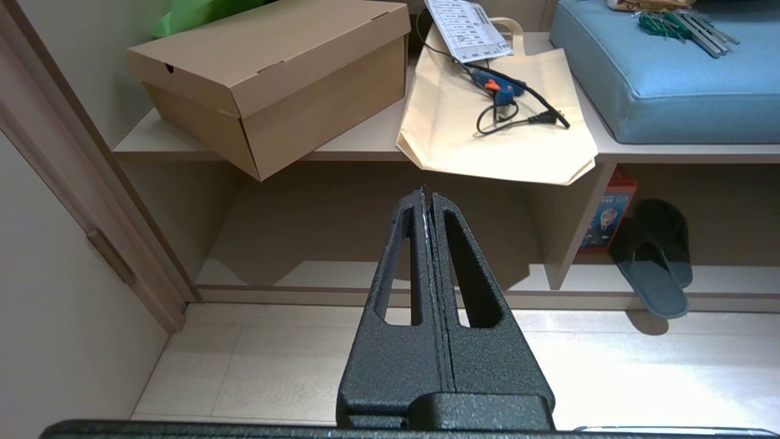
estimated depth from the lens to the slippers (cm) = 86
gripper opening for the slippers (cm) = 9
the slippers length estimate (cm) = 22
